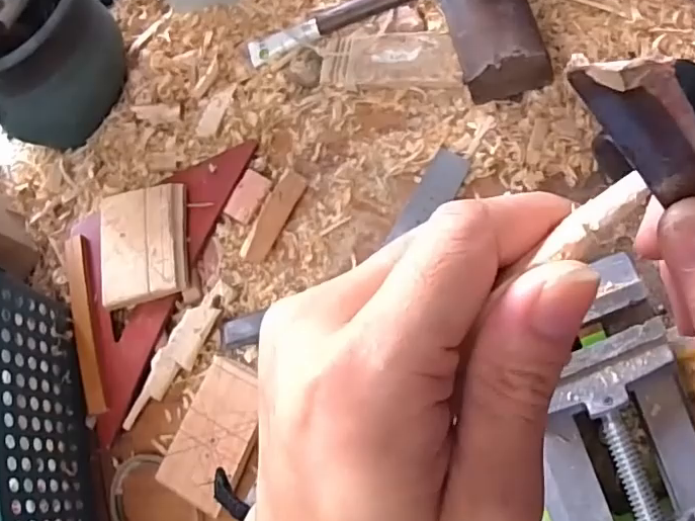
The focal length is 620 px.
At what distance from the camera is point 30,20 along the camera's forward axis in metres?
0.447

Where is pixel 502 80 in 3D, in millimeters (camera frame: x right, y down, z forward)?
(102, -122, 397)

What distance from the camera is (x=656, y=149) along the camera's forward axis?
0.117 meters

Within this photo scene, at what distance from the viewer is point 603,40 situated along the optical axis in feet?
1.357

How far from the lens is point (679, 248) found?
128 mm

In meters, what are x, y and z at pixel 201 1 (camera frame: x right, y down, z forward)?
(-0.150, -0.241, 0.548)

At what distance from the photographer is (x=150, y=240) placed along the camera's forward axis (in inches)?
18.85

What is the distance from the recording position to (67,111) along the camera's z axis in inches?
19.42

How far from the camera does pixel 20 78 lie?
0.446 metres

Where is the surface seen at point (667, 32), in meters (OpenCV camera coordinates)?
(0.234, -0.171, 0.396)

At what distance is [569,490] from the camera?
0.272m

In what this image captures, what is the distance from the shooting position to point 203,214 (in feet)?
1.605
